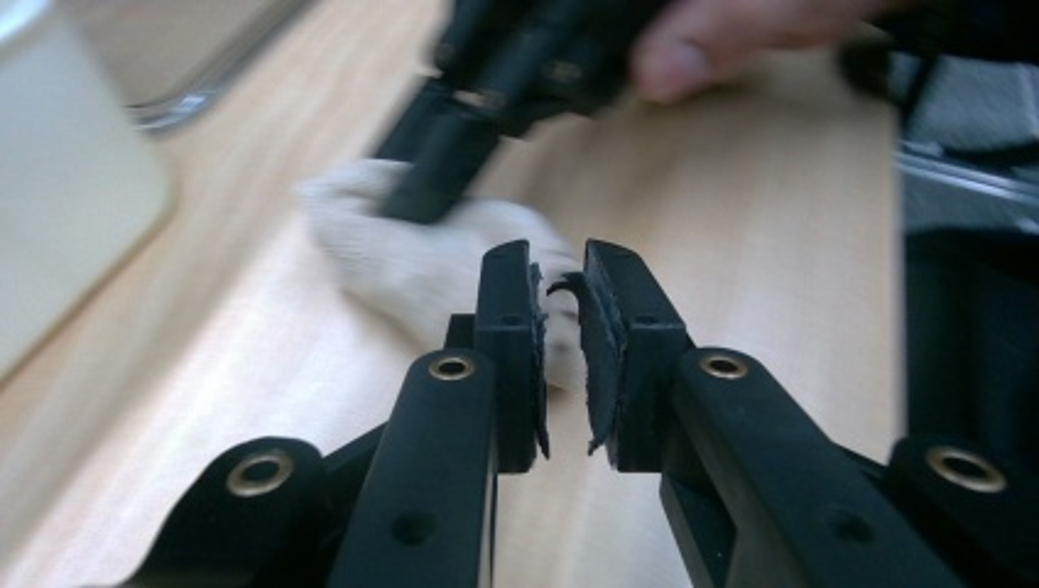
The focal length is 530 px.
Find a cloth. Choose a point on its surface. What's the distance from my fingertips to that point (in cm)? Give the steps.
Where the fingertips would meet: at (567, 303), depth ≈ 11.2 cm
Cloth: at (405, 265), depth ≈ 15.1 cm
Ahead = object depth - fingertip depth = 15.1 - 11.2 = 3.9 cm
Right of the fingertips ≈ -4.2 cm
Down from the fingertips ≈ -1.0 cm
Straight-line distance = sqrt(ahead^2 + right^2 + down^2) = sqrt(3.9^2 + (-4.2)^2 + (-1.0)^2) = 5.8 cm
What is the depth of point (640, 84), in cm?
14.0
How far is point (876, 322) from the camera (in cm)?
17.2
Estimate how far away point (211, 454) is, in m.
0.150
